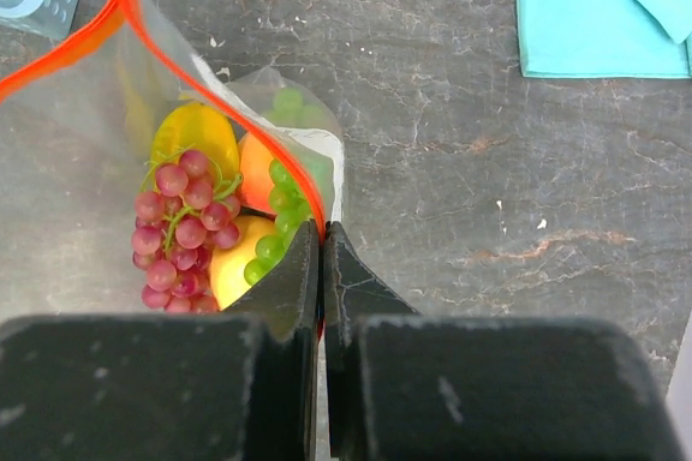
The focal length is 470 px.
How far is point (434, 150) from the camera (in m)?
0.41
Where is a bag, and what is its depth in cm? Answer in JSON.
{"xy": [48, 154], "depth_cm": 36.0}
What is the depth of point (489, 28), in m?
0.42
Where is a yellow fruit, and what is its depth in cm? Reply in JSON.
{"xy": [230, 286], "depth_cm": 28.9}
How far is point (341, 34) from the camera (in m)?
0.40
